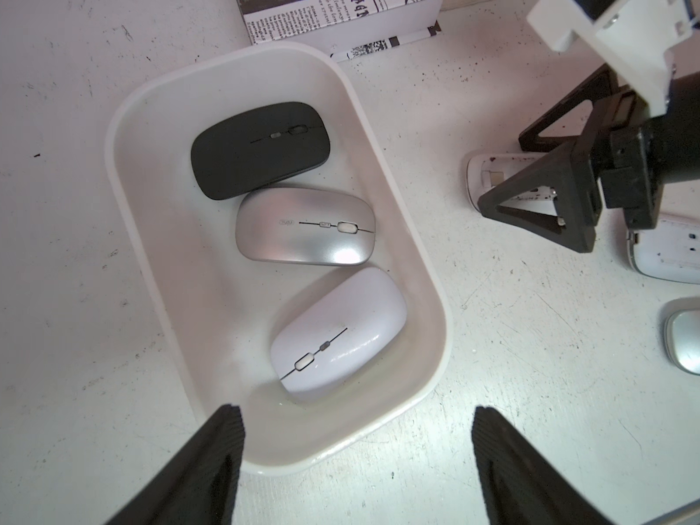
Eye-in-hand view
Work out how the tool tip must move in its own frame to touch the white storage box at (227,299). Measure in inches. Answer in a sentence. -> You'd move 4 in to the left, 2 in down and 5 in forward.
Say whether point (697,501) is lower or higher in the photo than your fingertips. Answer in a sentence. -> In the photo, point (697,501) appears lower than the fingertips.
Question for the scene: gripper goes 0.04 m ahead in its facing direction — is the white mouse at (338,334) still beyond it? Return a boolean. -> True
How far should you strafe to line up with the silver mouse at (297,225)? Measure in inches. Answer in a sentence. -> Measured left/right from the fingertips, the silver mouse at (297,225) sits 2 in to the left.
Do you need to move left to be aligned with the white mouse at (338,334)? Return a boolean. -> True
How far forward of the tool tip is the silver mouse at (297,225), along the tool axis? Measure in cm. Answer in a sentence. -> The forward distance from the fingertips along the gripper's pointing direction to the silver mouse at (297,225) is 15 cm.
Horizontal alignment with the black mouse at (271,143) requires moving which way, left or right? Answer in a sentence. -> To reach the black mouse at (271,143), the hand has to go left.
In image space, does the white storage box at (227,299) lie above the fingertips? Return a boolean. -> True.
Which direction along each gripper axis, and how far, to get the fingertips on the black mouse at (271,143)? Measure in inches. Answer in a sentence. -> Shift 3 in to the left, 2 in up and 7 in forward.
